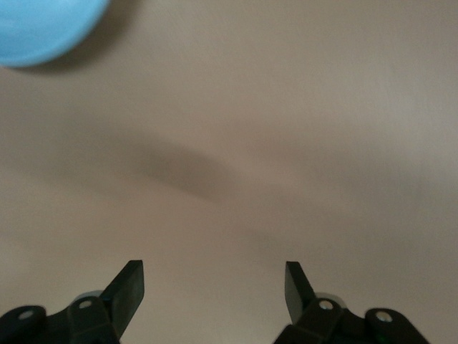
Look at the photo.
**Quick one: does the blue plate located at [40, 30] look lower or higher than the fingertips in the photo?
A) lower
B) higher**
B

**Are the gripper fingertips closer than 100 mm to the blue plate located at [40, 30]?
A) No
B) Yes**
A

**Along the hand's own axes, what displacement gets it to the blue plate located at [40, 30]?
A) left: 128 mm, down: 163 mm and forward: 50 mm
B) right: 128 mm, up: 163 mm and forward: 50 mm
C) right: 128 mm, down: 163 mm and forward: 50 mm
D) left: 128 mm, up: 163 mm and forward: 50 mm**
D

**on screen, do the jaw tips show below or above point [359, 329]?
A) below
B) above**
B

